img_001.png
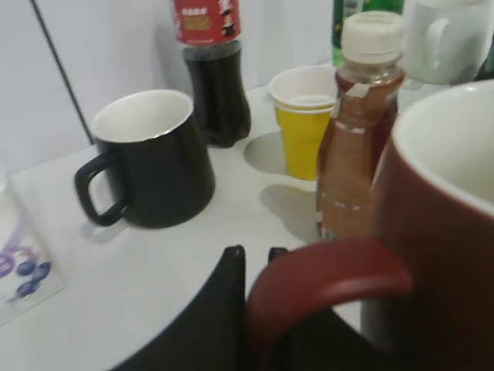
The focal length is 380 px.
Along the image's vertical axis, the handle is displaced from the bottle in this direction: down.
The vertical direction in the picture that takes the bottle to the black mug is down.
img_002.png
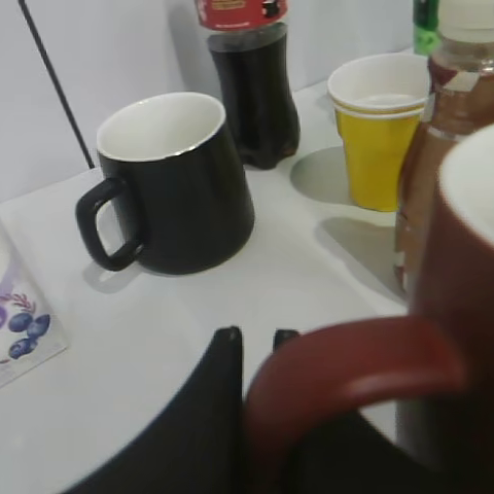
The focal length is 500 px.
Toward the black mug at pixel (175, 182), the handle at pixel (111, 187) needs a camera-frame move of 1.4 inches to the right, 0.1 inches up and 0.0 inches back.
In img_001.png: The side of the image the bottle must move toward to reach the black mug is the left.
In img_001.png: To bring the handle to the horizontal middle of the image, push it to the right.
